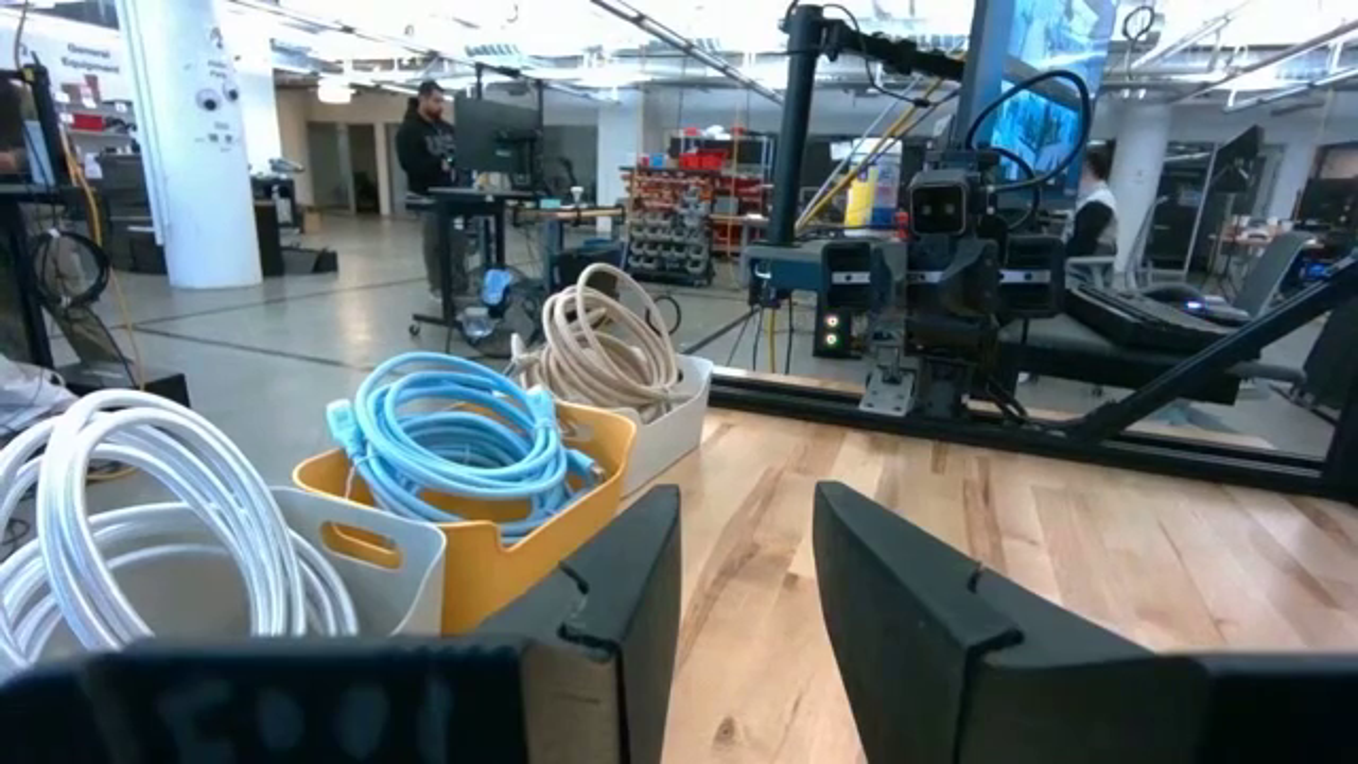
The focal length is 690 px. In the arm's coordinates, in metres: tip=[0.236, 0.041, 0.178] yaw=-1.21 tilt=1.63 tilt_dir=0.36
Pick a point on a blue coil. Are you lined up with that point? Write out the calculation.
Blue coil: pixel (453, 433)
Going straight down, the gripper lands: below the image
Error right in the image ≈ -0.154 m
Error up in the image ≈ 0.312 m
Image right, in the arm's axes = (cos(yaw), sin(yaw)) = (cos(-1.21), sin(-1.21)) = (0.353, -0.936)
Image up, in the arm's axes = (-sin(yaw), cos(yaw)) = (0.936, 0.353)
Move = error right × image right + error up × image up = -0.154 × (0.353, -0.936) + 0.312 × (0.936, 0.353) = (0.238, 0.254) m
Target = tip + move = (0.236, 0.041) + (0.238, 0.254) = (0.474, 0.295) m
Length of the move = √(0.238² + 0.254²) = 0.348 m
Lined up (within 0.02 m)? 0.348 ≥ 0.02, so no
